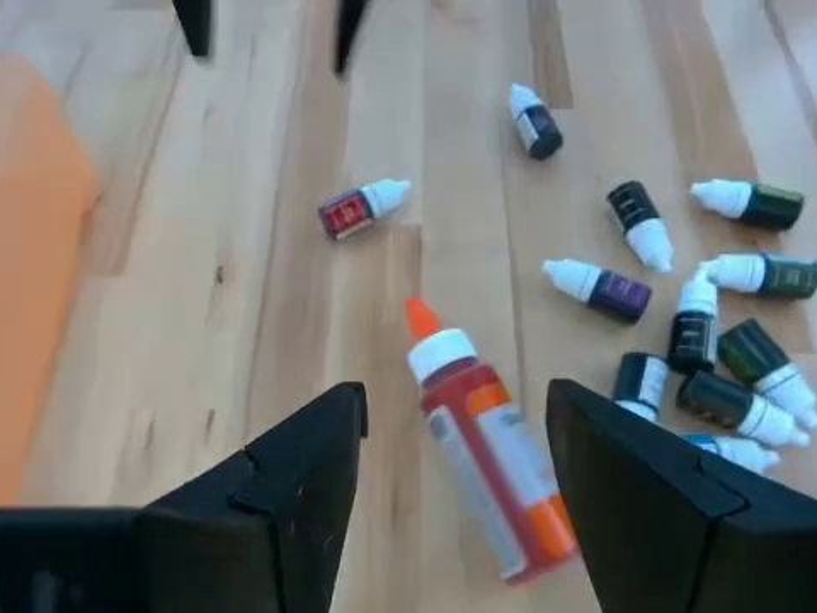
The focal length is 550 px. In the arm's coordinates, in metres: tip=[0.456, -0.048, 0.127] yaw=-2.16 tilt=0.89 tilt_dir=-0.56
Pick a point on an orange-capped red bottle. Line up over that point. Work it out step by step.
Orange-capped red bottle: pixel (499, 462)
Spot straight below the gripper: (446, 525)
Error right in the image ≈ 0.020 m
Error up in the image ≈ 0.016 m
Image right, in the arm's axes = (cos(yaw), sin(yaw)) = (cos(-2.16), sin(-2.16)) = (-0.556, -0.831)
Image up, in the arm's axes = (-sin(yaw), cos(yaw)) = (0.831, -0.556)
Move = error right × image right + error up × image up = 0.020 × (-0.556, -0.831) + 0.016 × (0.831, -0.556) = (0.002, -0.026) m
New position = tip + move = (0.456, -0.048) + (0.002, -0.026) = (0.458, -0.074) m
Length of the move = √(0.002² + (-0.026)²) = 0.026 m
Already lined up (within 0.02 m)? 0.026 ≥ 0.02, so no
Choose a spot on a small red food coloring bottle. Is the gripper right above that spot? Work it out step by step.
Small red food coloring bottle: pixel (366, 203)
Spot straight below the gripper: (446, 525)
Error right in the image ≈ -0.033 m
Error up in the image ≈ 0.146 m
Image right, in the arm's axes = (cos(yaw), sin(yaw)) = (cos(-2.16), sin(-2.16)) = (-0.556, -0.831)
Image up, in the arm's axes = (-sin(yaw), cos(yaw)) = (0.831, -0.556)
Move = error right × image right + error up × image up = -0.033 × (-0.556, -0.831) + 0.146 × (0.831, -0.556) = (0.140, -0.054) m
New position = tip + move = (0.456, -0.048) + (0.140, -0.054) = (0.596, -0.102) m
Length of the move = √(0.140² + (-0.054)²) = 0.150 m
Lined up (within 0.02 m)? 0.150 ≥ 0.02, so no
